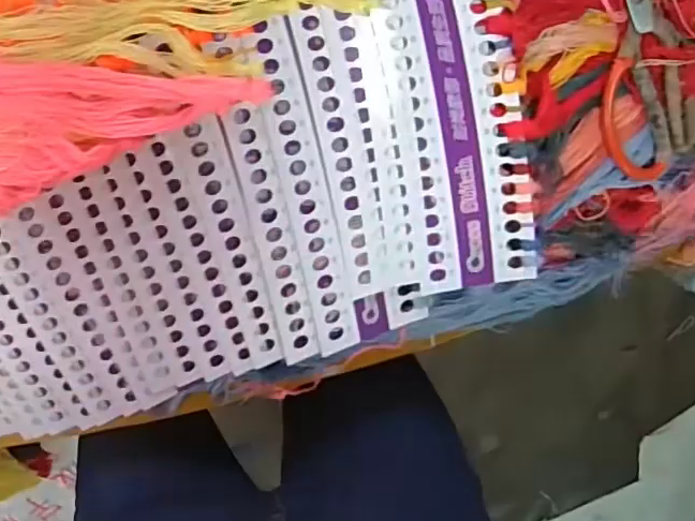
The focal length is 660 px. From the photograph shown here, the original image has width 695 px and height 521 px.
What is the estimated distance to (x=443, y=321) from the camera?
20.71 inches

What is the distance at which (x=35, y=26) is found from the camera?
379mm

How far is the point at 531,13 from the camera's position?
416 millimetres

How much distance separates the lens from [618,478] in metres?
1.638

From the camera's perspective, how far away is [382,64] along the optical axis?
1.349 feet

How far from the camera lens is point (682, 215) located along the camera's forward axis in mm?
496

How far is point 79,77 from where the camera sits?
0.374 metres

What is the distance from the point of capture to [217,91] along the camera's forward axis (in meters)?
0.392

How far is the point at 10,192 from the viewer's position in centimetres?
39.7
